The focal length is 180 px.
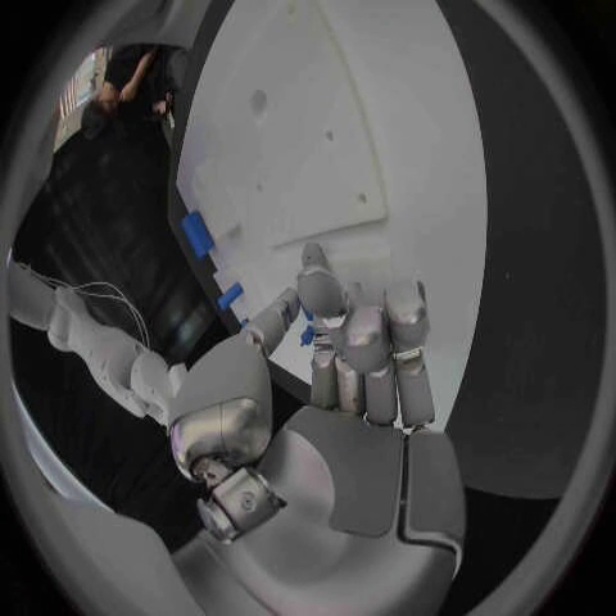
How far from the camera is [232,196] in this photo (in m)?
0.155

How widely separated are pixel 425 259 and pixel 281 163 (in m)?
0.099

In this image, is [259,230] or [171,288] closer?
[259,230]

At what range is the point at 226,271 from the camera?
25.4 centimetres

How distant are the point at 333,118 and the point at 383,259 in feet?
0.217

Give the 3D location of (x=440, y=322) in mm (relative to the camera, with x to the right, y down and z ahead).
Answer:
(84, 8, 94)

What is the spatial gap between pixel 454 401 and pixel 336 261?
15.4 cm

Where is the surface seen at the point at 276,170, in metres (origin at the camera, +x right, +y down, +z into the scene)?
(-0.023, -0.075, 0.104)

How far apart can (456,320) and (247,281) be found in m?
0.219

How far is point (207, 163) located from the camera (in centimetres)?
14.6

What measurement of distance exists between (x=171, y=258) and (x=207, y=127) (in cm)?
57.1

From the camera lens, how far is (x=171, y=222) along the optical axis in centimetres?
44.3

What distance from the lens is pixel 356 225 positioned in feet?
0.329

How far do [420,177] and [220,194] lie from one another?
180mm

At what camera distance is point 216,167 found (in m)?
0.144

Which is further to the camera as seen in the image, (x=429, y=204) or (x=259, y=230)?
(x=259, y=230)

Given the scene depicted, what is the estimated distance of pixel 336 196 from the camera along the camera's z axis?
0.089 m

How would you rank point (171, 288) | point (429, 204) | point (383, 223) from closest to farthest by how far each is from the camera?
point (429, 204)
point (383, 223)
point (171, 288)

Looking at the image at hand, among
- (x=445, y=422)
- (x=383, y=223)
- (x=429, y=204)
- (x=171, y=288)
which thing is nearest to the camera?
(x=429, y=204)

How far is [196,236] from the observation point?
22.6 centimetres

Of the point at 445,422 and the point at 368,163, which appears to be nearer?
the point at 368,163

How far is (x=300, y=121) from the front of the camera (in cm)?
7.6

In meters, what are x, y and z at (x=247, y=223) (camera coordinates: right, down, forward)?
(-0.065, -0.068, 0.164)
